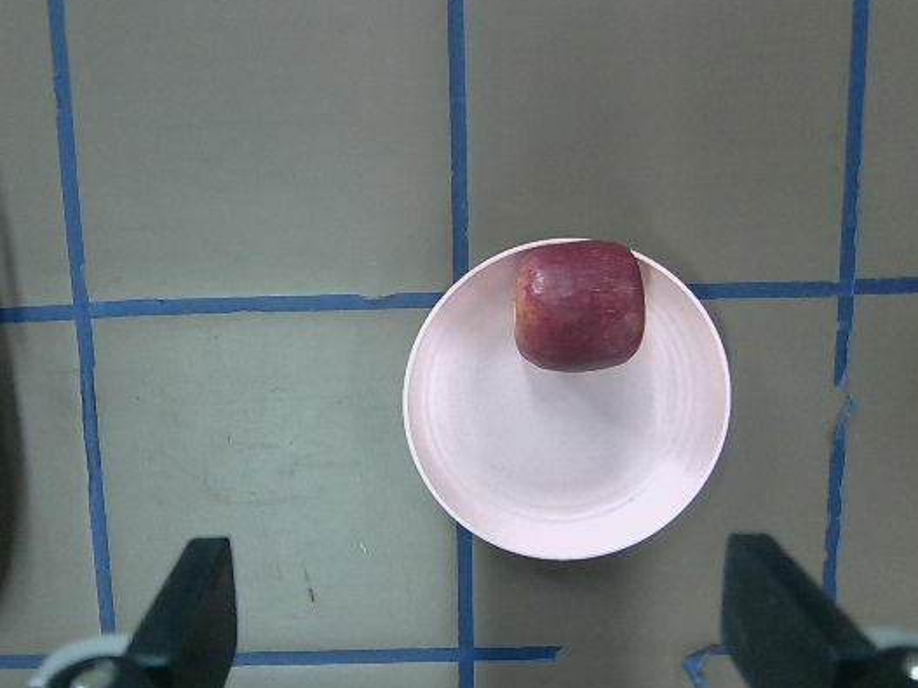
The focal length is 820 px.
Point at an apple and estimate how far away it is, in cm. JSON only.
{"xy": [580, 290], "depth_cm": 43.4}
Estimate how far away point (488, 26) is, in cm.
48.7
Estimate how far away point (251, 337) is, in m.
0.515
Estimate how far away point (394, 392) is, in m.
0.520
